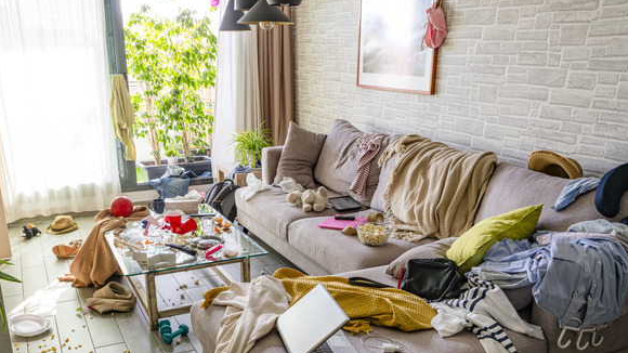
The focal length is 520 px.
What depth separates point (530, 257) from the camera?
214 cm

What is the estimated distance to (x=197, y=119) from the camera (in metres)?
5.31

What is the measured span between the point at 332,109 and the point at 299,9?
1.14 meters

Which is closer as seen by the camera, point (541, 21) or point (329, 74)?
point (541, 21)

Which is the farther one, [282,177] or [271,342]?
[282,177]

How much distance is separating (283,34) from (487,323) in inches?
153

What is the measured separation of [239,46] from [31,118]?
6.43 ft

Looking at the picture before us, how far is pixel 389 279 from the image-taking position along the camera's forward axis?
2490 mm

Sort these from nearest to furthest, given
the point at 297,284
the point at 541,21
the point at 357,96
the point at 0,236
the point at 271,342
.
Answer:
the point at 271,342 < the point at 297,284 < the point at 541,21 < the point at 0,236 < the point at 357,96

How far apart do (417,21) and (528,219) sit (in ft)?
6.15

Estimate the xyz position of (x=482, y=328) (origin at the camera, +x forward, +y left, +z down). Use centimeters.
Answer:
(199, -65, 59)

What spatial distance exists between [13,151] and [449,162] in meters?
3.62

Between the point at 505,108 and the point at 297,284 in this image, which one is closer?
the point at 297,284

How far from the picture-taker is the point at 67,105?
4.50 metres

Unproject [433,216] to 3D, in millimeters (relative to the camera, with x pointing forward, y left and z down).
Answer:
(2995, -687, 229)

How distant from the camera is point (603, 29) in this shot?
2627mm

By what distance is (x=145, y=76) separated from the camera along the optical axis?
16.3 ft

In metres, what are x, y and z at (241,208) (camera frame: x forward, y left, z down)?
(4.10, 0.57, 0.26)

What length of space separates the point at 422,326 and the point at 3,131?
12.9 feet

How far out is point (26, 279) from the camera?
3.37 metres

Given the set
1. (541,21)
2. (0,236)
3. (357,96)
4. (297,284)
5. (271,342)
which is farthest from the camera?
(357,96)

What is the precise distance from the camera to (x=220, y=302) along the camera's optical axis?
2.23 m

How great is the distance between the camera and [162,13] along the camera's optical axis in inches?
195
